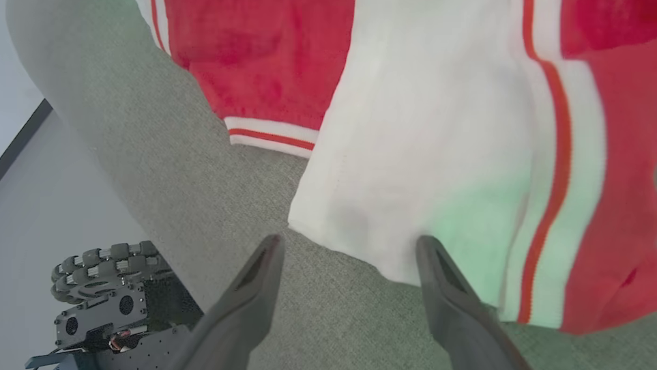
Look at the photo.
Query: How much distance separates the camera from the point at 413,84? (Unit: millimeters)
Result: About 128 millimeters.
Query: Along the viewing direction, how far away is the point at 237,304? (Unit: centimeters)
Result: About 8 centimeters.
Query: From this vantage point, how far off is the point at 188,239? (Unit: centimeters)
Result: About 19 centimeters.
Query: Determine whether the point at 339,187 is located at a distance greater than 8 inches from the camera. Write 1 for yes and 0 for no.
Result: 0
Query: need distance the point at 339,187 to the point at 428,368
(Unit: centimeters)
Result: About 8 centimeters.
